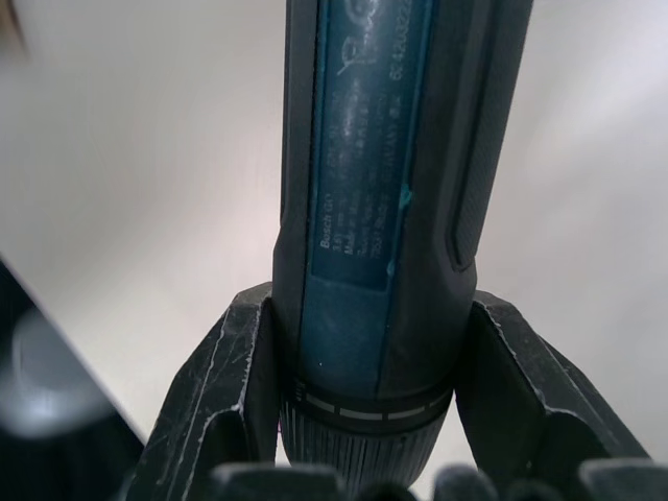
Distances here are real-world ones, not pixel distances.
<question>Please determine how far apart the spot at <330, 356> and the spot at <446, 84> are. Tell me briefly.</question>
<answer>Looks like 45 millimeters.</answer>
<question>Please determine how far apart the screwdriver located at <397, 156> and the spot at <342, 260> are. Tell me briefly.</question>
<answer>Looks like 17 millimeters.</answer>
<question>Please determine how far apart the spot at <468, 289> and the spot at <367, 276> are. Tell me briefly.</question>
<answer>Looks like 19 millimeters.</answer>
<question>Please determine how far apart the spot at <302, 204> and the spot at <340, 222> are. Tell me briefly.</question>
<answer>Looks like 7 millimeters.</answer>
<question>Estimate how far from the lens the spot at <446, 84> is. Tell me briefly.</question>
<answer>Approximately 55 millimeters.</answer>
